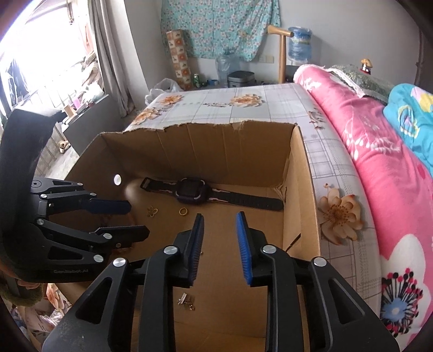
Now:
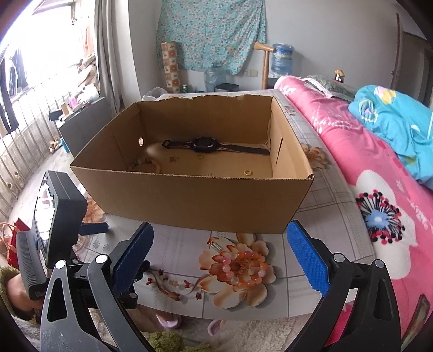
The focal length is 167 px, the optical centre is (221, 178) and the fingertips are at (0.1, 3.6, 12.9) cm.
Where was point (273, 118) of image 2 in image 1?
[291, 157]
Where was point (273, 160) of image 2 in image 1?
[285, 224]
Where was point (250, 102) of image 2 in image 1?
[252, 132]
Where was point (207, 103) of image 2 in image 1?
[187, 134]
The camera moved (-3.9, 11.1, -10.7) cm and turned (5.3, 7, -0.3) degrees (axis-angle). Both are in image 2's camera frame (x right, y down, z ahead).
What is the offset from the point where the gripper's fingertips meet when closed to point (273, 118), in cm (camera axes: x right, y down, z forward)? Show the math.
In image 1: (291, 157)
Lens distortion: too large to triangulate
Estimated depth ≈ 28.2 cm
Right of the camera ≈ 9.6 cm
Down from the camera ≈ -11.0 cm
Offset = (right, down, depth) - fingertips = (9.6, -11.0, 28.2) - (0.1, 3.6, 12.9) = (9.5, -14.6, 15.3) cm
Would closing now pinch that exact spot? no
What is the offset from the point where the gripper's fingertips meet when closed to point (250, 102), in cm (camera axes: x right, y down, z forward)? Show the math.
In image 1: (252, 132)
Lens distortion: too large to triangulate
Estimated depth ≈ 28.9 cm
Right of the camera ≈ 5.5 cm
Down from the camera ≈ -14.4 cm
Offset = (right, down, depth) - fingertips = (5.5, -14.4, 28.9) - (0.1, 3.6, 12.9) = (5.4, -18.0, 16.0) cm
Would closing now pinch that exact spot? no
